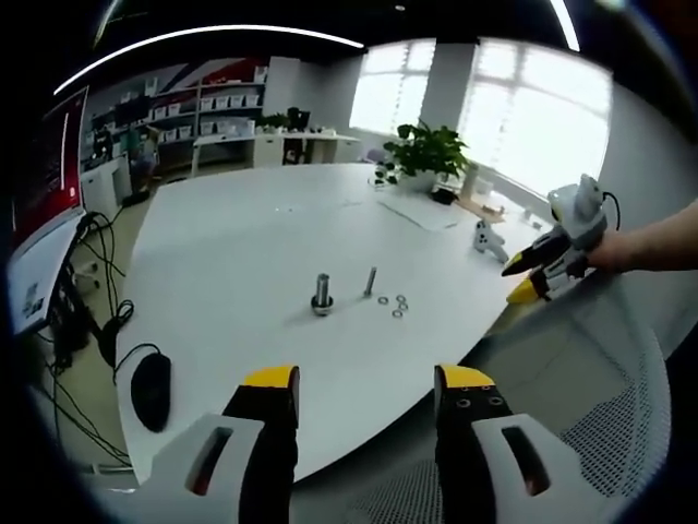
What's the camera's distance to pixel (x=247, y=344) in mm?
284 millimeters
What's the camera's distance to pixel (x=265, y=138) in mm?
2461 millimeters
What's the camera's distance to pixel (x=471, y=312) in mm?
424 millimeters
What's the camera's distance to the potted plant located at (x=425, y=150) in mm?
921 millimeters
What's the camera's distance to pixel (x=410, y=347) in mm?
336 millimeters
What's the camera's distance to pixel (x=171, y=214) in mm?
529 millimeters
